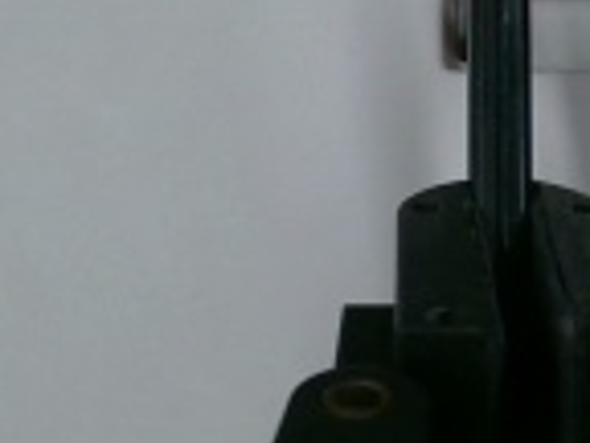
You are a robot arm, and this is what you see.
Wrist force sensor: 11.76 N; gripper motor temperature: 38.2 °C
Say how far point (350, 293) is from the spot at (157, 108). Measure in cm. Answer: around 4.3 cm
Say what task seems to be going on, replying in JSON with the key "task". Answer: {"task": "unclear; no object is clearly being handled"}
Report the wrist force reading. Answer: 11.76 N
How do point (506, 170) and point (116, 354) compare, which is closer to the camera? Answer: point (506, 170)
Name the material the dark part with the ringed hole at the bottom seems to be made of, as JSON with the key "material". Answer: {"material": "plastic"}
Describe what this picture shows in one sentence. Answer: A blurry close-up shows dark gripper-like parts and an upright black bar at the right, against a plain pale grey background.
